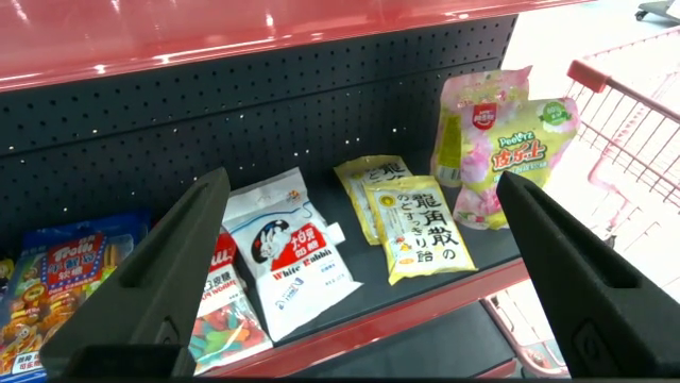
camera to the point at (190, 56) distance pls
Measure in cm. Roughly 15.5 centimeters from the viewpoint.
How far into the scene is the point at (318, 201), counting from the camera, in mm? Roughly 610 millimeters from the viewpoint.
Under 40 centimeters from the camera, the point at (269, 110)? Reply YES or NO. NO
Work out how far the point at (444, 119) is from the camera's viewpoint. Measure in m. That's 0.539 meters.
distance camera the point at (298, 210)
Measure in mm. I'd estimate 536 millimeters.
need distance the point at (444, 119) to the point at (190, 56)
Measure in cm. The distance is about 45.0 centimeters.
